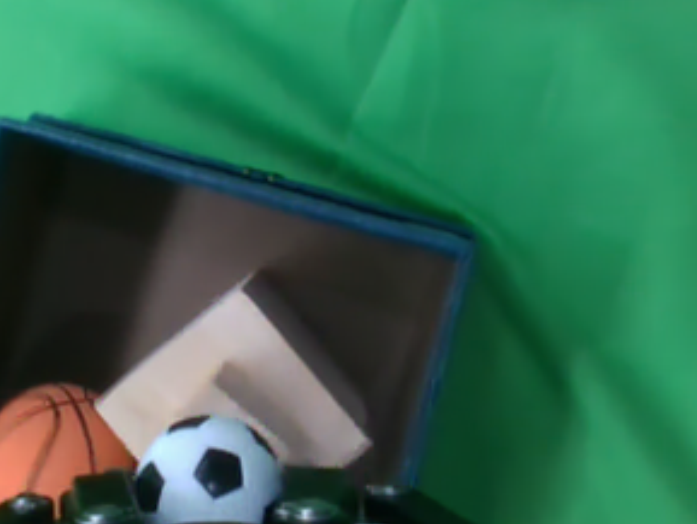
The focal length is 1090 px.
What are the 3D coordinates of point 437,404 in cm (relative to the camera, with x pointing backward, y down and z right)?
(-39.2, 4.9, 3.1)

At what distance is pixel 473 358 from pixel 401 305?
0.102ft

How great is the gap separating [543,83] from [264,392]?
0.484ft

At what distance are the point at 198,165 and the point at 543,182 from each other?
12.0 cm

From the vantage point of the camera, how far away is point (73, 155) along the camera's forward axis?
0.379 metres

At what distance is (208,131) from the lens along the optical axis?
1.252 ft

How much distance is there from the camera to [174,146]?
1.253 feet

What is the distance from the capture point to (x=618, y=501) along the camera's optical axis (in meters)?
0.395

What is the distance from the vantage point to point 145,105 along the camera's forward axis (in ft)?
1.249

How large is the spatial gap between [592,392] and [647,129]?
0.092m

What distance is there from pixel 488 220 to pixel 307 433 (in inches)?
4.19

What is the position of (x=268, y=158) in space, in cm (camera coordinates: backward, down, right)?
(-38.2, -3.7, -2.8)

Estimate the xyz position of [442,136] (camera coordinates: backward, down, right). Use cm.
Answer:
(-38.4, -4.4, 3.3)

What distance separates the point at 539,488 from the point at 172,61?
197 millimetres

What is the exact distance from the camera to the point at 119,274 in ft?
1.259

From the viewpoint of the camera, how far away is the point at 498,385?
0.391m

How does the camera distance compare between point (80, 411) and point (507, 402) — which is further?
point (507, 402)

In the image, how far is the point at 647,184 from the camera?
386mm

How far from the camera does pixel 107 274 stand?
38.4 centimetres

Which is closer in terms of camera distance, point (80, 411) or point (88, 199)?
point (80, 411)

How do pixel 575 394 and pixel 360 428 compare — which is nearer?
pixel 360 428
